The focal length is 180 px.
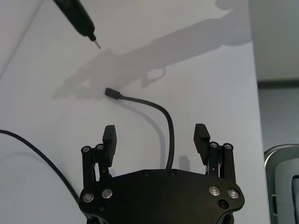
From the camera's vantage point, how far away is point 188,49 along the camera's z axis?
1.079ft

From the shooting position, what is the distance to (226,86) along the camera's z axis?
27.2 cm

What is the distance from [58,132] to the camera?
31.1 centimetres

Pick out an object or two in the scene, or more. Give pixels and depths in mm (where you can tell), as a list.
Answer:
- cable (171,136)
- plug (110,92): 322 mm

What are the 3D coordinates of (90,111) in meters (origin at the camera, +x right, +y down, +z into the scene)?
(-0.104, 0.004, 0.319)

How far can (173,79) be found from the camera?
1.002 feet

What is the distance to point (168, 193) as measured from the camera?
10.0 cm

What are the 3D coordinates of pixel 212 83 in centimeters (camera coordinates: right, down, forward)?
(9.5, -4.0, 28.1)

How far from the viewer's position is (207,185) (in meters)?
0.104

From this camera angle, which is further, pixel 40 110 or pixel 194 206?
pixel 40 110

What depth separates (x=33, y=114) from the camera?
347 millimetres

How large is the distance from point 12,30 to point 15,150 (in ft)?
1.236

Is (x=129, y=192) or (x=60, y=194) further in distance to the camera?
(x=60, y=194)

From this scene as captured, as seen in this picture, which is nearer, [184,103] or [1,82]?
[184,103]

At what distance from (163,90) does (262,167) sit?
0.171 metres

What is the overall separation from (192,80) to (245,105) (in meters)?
0.087

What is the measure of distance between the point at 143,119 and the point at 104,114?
0.069 meters

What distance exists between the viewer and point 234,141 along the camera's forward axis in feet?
0.761
